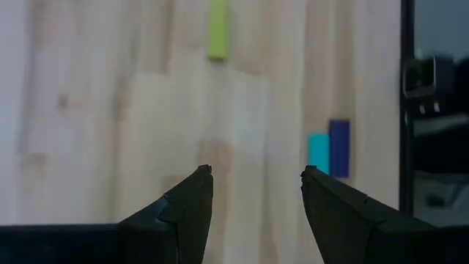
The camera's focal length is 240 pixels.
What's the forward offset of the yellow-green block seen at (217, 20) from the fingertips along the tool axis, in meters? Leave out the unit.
0.237
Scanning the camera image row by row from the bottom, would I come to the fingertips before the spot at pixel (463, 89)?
yes
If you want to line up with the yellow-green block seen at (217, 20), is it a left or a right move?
left
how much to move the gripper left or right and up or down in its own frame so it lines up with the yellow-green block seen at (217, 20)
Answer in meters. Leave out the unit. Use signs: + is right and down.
(-0.036, -0.089)
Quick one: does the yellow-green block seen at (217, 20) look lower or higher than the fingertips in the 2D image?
higher
